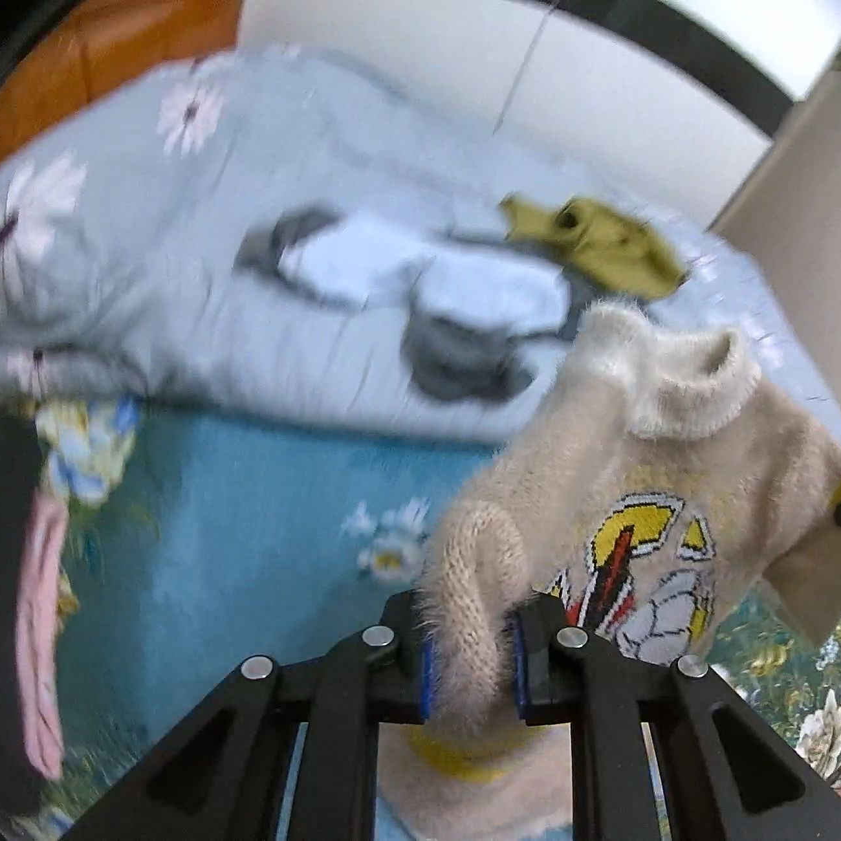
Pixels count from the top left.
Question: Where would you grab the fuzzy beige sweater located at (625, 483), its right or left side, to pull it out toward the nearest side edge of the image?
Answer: Right

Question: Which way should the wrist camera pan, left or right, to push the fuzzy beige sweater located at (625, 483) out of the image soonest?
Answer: Left

